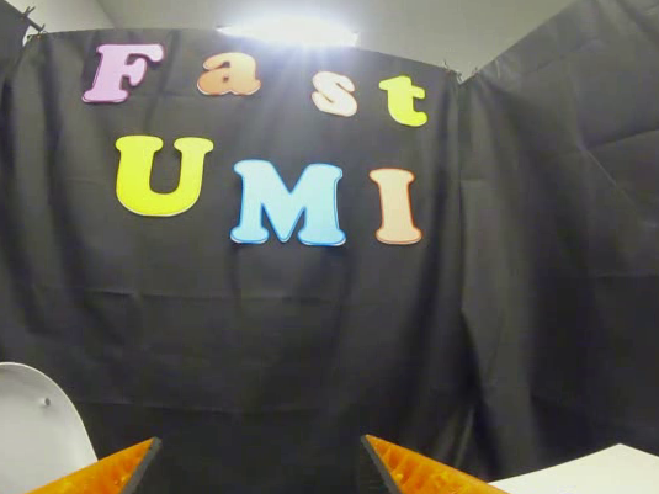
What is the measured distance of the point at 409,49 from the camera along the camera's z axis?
3178 mm

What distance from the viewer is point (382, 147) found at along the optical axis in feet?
4.586

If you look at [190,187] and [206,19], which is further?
[206,19]

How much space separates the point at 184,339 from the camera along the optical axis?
3.441 feet

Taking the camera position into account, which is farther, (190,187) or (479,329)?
(190,187)

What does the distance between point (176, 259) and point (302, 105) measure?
776 millimetres

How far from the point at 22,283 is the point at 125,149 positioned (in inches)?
23.76

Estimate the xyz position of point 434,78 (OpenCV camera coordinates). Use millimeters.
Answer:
(482, -852, 1602)

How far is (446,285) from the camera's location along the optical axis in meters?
1.219

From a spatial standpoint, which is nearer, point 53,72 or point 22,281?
point 22,281

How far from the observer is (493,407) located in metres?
0.915

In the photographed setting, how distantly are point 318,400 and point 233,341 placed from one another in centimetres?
31.7

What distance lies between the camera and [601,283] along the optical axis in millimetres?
789

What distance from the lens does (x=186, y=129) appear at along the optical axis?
1.269 m

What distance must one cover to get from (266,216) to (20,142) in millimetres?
900

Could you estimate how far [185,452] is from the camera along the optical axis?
963 mm

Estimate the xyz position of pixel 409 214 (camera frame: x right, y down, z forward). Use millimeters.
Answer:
(266, -123, 1315)
